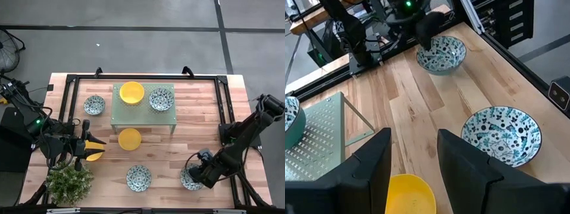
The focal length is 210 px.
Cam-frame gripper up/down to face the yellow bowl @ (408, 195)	Down
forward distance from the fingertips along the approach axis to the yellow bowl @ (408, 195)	22.6 cm
